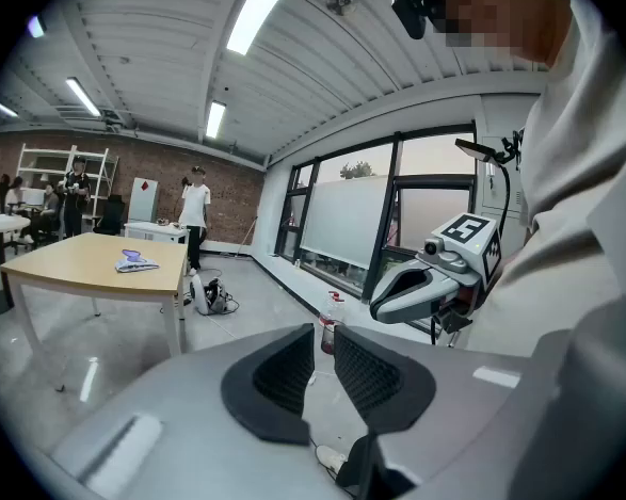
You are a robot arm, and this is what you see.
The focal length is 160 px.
Depth-wise, the surface at (348,248) exceeds the surface at (383,220) by 0.50 meters.
From the viewpoint of this photo, the surface at (229,214) is 4.20 meters away.
The distance from the camera to the surface at (351,256) is 2.23 meters.
The z-distance from the camera to the surface at (175,232) is 1.76 meters.
